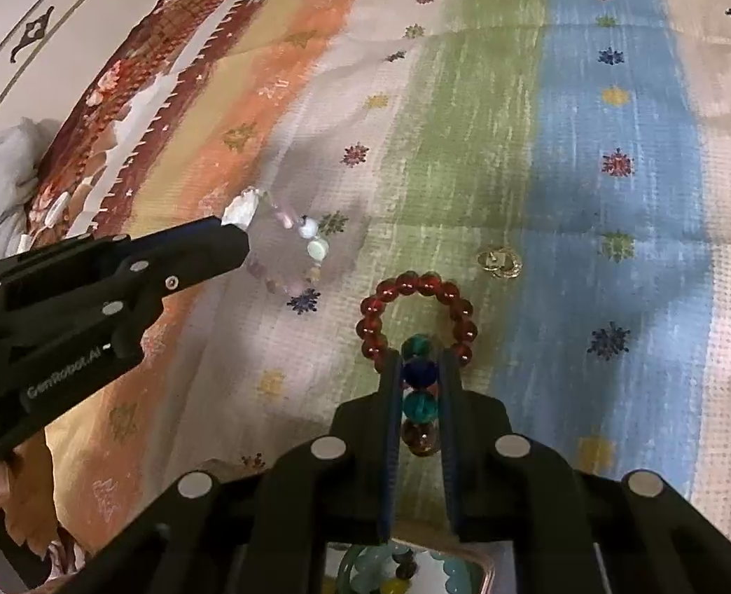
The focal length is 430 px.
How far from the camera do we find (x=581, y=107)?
0.836 feet

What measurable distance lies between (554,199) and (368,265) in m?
0.124

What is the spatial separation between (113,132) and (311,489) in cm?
64.3

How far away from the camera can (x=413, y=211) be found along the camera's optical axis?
0.276 meters

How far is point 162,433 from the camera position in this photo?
27.9 cm

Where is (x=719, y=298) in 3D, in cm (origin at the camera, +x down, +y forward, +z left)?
(0.5, 17.7, -19.1)

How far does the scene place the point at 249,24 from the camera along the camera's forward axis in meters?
0.500

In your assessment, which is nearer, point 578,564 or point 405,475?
point 578,564

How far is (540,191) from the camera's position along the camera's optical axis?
9.69 inches

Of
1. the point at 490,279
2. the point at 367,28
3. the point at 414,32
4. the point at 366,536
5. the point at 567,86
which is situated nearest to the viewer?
the point at 366,536

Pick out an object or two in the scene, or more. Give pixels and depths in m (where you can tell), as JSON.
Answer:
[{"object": "striped cloth", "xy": [668, 199], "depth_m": 0.207}, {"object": "pale bead bracelet", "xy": [300, 256]}, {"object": "multicolored bead bracelet", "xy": [421, 376]}, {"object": "dark red bead bracelet", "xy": [417, 321]}]

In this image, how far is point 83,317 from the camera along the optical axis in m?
0.103

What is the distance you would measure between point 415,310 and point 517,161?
120 mm

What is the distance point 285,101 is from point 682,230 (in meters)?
0.351

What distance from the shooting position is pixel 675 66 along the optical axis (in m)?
0.234

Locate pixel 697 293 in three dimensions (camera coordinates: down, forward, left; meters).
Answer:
(0.002, 0.183, -0.179)

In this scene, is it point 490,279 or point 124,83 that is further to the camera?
point 124,83

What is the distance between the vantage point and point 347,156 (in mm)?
318
